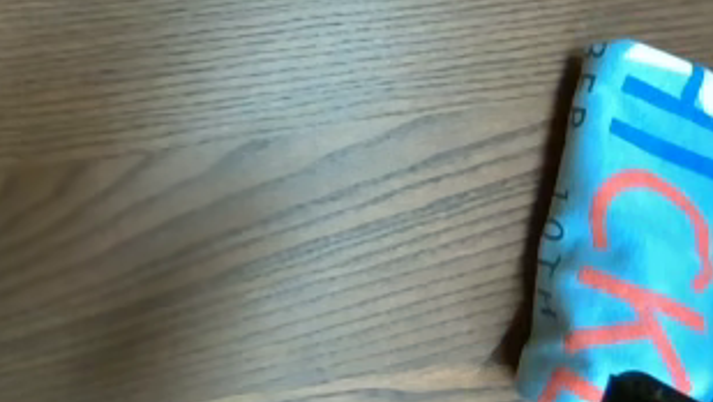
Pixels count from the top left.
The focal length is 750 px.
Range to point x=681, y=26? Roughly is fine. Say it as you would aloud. Fifteen inches
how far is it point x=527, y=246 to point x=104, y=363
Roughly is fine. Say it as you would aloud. Eight inches
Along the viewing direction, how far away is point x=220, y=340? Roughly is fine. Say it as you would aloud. Fourteen inches
